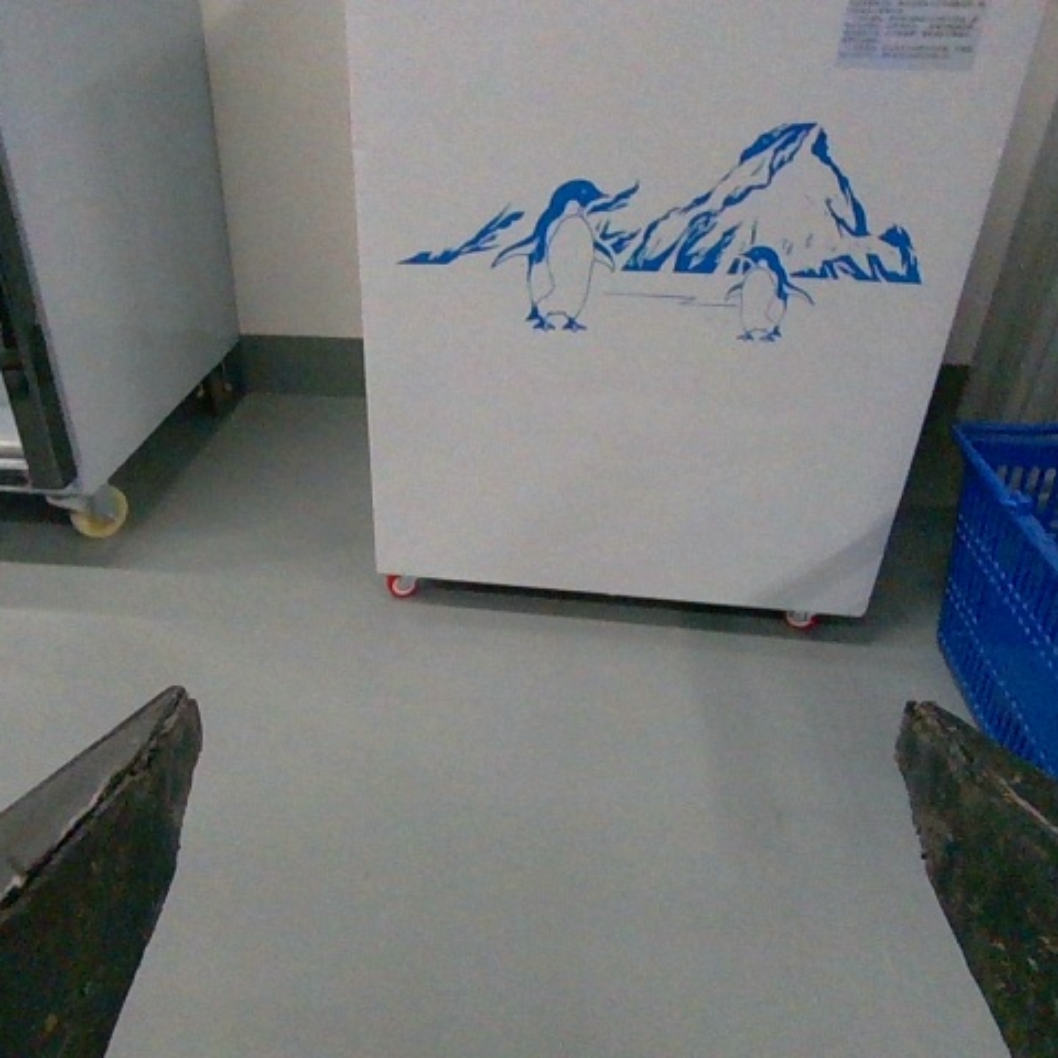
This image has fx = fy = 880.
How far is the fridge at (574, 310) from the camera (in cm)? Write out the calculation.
Actual span ≈ 49.8 cm
Endpoints: (364, 310), (955, 310)
Span in the image = 955 − 364 = 591 px
Depth = focal length × actual span / span in the image = 880 × 49.8 / 591 = 74.2 cm
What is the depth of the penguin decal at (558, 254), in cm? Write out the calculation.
Actual span ≈ 11.9 cm
Endpoints: (527, 316), (594, 187)
Span in the image = √((594 − 527)² + (316 − 187)²) = 145 px
Depth = focal length × actual span / span in the image = 880 × 11.9 / 145 = 72.2 cm
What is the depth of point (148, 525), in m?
1.091
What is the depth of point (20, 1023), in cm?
6.9
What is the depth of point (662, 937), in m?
0.657
